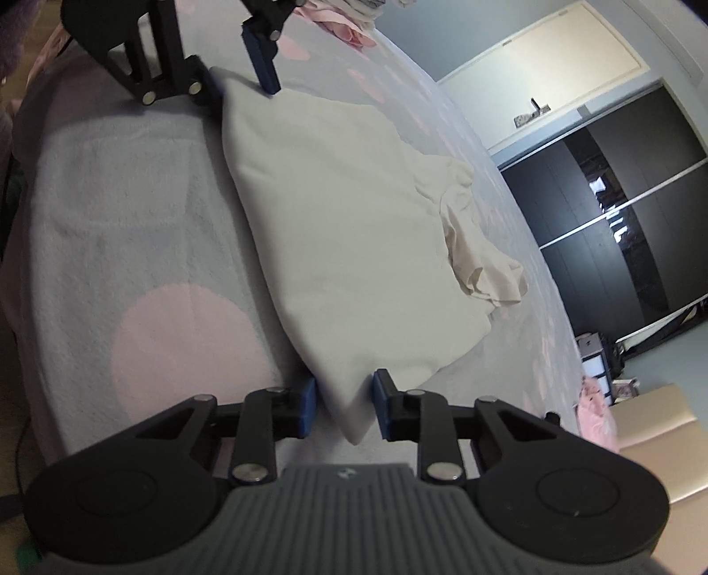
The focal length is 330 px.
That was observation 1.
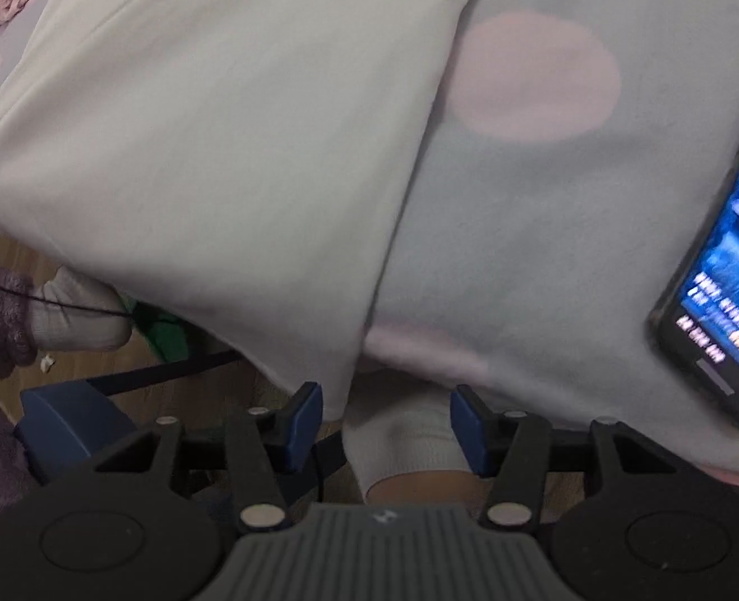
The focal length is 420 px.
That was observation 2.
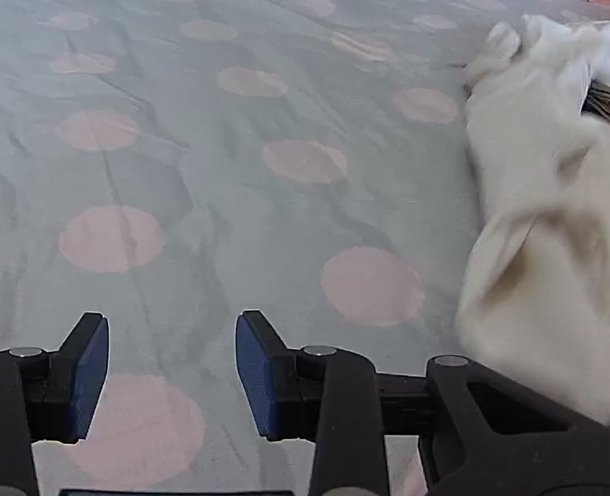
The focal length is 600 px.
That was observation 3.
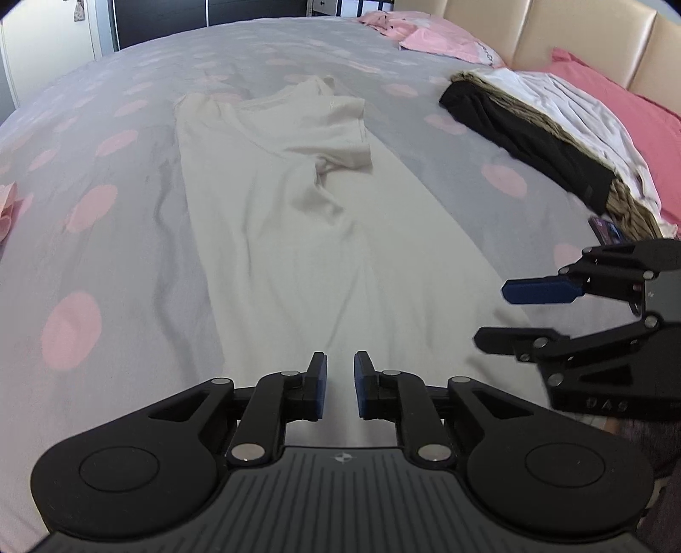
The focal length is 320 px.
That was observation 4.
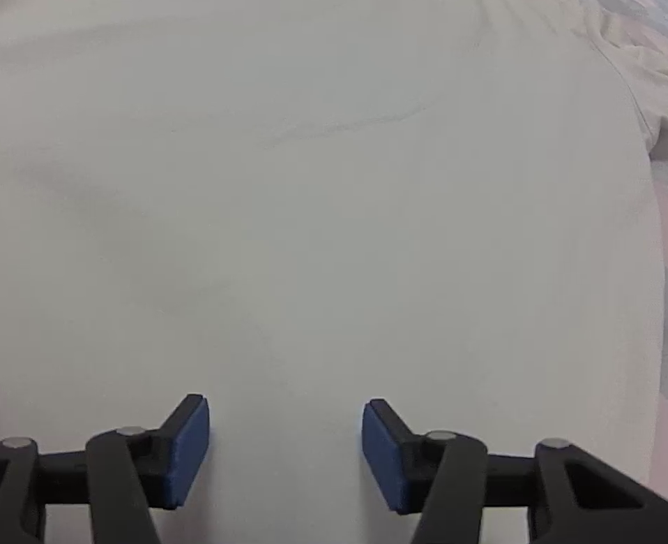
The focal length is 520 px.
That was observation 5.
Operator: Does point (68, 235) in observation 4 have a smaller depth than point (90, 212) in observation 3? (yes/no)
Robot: yes
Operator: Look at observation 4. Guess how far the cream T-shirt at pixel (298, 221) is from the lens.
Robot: around 27.1 cm
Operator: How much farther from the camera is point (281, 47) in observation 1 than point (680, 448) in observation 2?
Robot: 14.2 cm
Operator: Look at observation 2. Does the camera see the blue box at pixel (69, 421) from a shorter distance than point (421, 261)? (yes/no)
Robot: no
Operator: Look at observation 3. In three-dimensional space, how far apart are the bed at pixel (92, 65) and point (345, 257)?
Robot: around 37.3 cm
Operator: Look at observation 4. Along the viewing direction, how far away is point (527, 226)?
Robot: around 31.0 cm
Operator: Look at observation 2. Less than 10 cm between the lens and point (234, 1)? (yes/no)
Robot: no
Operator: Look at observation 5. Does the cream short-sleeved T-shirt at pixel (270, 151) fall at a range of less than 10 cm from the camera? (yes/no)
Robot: no
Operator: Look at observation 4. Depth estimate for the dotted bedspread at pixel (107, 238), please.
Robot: around 23.9 cm
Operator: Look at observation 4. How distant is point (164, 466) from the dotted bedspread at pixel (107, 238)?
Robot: around 27.7 cm
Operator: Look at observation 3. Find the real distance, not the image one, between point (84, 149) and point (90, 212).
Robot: around 8.9 cm
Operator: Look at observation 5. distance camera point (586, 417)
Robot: around 18.9 cm
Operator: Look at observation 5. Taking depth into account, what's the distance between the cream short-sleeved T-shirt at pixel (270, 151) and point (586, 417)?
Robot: around 18.3 cm
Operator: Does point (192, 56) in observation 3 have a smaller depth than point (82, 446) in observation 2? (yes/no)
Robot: no
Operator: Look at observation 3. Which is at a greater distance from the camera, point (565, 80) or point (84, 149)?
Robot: point (565, 80)
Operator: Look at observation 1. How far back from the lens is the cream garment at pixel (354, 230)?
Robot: around 18.1 cm
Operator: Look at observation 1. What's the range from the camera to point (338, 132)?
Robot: around 21.2 cm
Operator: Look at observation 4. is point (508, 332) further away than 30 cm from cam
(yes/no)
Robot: no
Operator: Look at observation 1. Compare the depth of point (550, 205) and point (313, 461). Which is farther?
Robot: point (550, 205)
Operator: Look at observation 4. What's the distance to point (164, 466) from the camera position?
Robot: around 5.0 cm
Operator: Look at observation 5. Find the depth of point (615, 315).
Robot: around 21.8 cm
